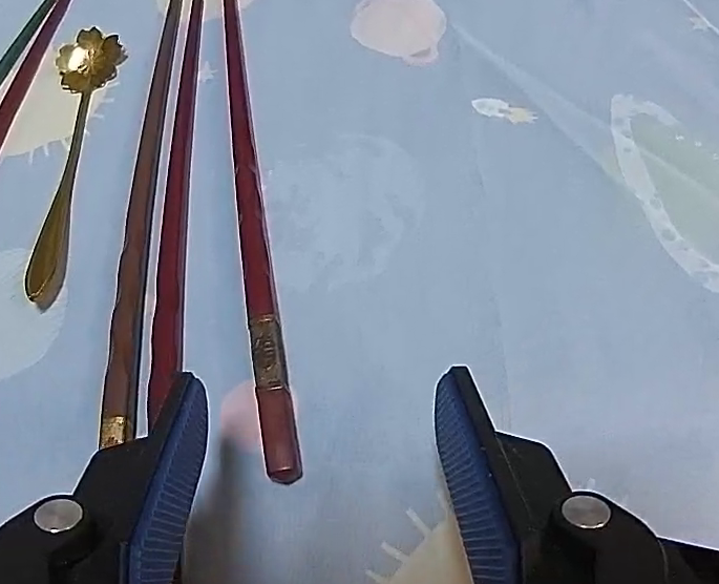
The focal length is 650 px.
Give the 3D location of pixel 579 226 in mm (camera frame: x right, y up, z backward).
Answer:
(59, 17, -167)

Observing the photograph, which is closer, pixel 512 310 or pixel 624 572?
pixel 624 572

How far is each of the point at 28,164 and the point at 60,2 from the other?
0.106 meters

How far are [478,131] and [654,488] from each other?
0.112 meters

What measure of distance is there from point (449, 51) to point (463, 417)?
145 millimetres

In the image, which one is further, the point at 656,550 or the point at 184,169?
the point at 184,169

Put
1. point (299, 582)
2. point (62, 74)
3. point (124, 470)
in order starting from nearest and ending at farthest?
point (124, 470), point (299, 582), point (62, 74)

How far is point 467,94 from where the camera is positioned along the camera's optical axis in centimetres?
19.7

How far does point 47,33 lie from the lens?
0.244 meters

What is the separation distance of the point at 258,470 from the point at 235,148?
3.91 inches

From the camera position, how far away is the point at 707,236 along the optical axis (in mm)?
160

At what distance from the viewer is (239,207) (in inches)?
7.10

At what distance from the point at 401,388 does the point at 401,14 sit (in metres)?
0.142

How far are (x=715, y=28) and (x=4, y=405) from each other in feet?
0.878

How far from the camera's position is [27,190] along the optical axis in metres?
0.197

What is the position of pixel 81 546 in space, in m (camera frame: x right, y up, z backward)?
(-0.035, -0.033, -0.073)

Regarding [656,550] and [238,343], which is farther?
[238,343]

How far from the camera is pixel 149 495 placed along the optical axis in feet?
0.281

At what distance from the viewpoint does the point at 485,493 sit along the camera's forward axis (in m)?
0.090

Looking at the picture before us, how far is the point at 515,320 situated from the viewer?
0.154m

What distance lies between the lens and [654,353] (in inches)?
5.72

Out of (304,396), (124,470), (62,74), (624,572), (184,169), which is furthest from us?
(62,74)

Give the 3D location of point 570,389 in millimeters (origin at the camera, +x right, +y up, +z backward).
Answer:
(48, -23, -144)
